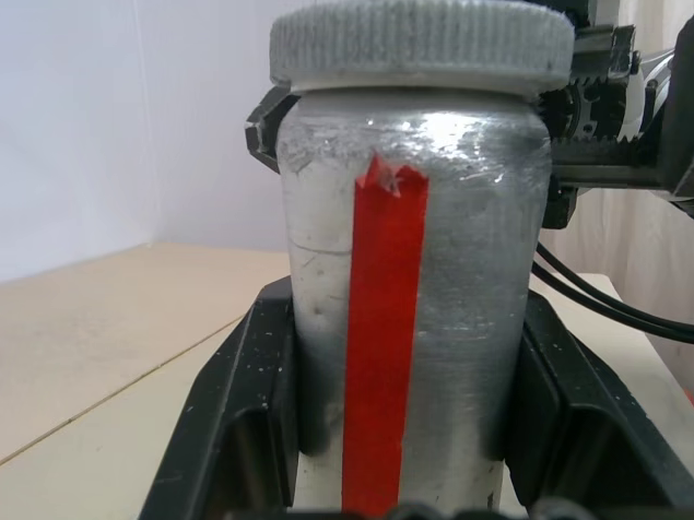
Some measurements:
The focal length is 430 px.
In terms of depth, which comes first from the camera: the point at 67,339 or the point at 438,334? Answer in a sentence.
Out of the point at 67,339 and the point at 438,334, closest to the camera is the point at 438,334.
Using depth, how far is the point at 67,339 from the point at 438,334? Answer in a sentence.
The Euclidean distance from the point at 67,339 to the point at 438,334 measures 43.9 cm.
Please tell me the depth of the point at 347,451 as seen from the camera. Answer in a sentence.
The distance from the camera to the point at 347,451 is 6.7 cm.
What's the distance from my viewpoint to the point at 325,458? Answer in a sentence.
The distance between the camera and the point at 325,458 comes out to 7.4 cm.
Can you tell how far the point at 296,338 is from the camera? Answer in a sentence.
Along the camera's viewing axis, the point at 296,338 is 7.3 cm out.
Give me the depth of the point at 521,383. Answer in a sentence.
From where the picture was taken, the point at 521,383 is about 6.9 cm away.
